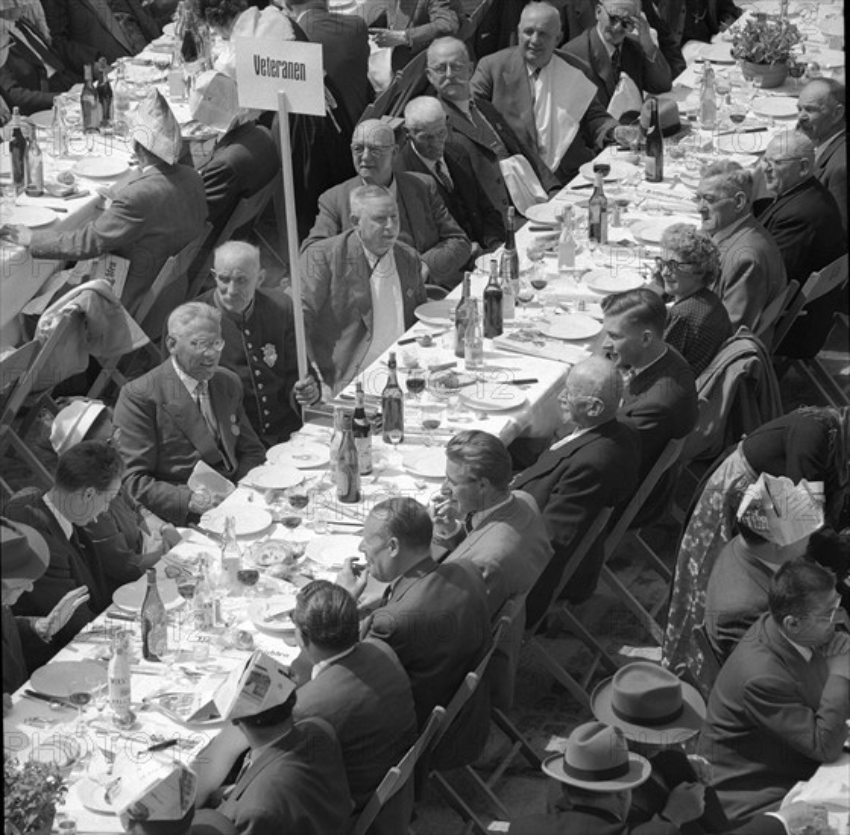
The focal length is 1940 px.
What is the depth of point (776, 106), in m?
12.188
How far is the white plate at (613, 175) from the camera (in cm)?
1121.9
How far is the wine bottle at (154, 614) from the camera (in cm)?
682.4
